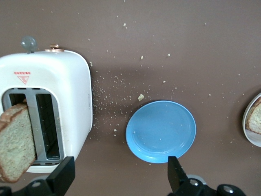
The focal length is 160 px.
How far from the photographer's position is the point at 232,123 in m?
0.47

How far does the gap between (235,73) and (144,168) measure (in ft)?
1.28

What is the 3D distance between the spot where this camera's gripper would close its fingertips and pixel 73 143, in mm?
159

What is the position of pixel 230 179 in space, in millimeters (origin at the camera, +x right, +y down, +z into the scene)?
(342, 274, 539)

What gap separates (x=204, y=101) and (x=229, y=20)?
21.0 cm

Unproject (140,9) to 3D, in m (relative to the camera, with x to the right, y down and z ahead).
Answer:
(0.020, -0.209, 0.365)

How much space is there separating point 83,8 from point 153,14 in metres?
0.16

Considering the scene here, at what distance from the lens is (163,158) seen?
0.48 metres

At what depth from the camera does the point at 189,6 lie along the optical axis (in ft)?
1.20

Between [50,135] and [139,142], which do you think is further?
[139,142]

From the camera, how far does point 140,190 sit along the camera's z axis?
536 millimetres

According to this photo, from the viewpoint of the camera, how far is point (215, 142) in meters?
0.49

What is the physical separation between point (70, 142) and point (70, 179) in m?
0.15

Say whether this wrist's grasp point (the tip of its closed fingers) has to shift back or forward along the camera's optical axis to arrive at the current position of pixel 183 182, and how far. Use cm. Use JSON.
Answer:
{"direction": "back", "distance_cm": 5.8}

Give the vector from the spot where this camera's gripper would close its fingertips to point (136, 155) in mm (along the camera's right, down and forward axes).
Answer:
(25, 101, 296)

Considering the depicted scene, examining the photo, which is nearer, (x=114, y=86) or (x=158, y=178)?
(x=114, y=86)

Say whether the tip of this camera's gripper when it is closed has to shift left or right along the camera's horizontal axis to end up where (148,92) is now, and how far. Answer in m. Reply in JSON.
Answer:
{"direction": "right", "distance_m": 0.055}

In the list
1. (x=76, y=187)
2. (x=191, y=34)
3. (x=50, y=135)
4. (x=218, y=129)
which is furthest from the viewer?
(x=76, y=187)

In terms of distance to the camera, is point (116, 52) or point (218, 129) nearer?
point (116, 52)

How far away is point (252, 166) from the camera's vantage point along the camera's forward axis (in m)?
0.53

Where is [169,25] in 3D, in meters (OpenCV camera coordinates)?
(0.090, -0.179, 0.378)

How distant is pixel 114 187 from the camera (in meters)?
0.53

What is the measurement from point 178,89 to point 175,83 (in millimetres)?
20

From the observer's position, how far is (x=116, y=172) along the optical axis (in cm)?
50.8

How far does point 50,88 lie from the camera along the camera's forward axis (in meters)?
0.25

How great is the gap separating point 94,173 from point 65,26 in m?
0.43

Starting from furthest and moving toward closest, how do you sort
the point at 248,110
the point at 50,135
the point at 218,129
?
the point at 218,129
the point at 248,110
the point at 50,135
